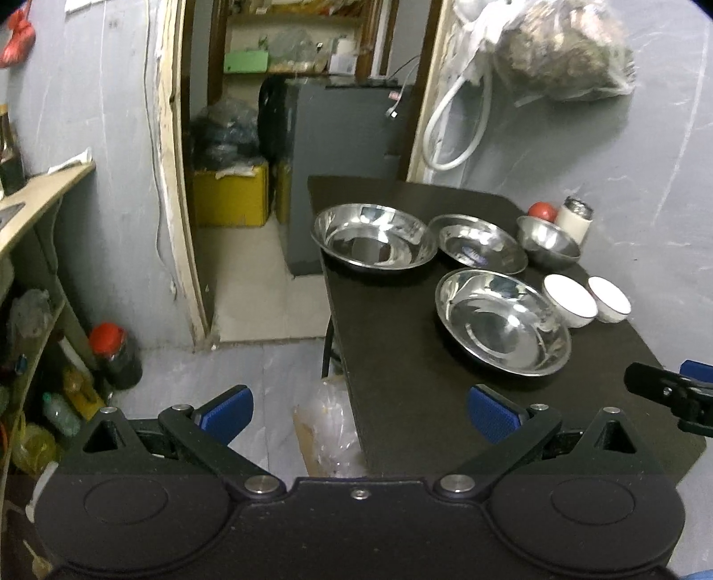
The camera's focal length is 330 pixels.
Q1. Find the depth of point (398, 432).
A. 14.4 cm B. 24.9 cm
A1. B.

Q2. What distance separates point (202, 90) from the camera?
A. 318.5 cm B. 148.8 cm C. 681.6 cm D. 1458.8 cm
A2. B.

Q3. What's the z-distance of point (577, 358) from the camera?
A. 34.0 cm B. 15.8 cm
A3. A.

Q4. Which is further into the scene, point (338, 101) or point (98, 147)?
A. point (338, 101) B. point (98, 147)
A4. A.

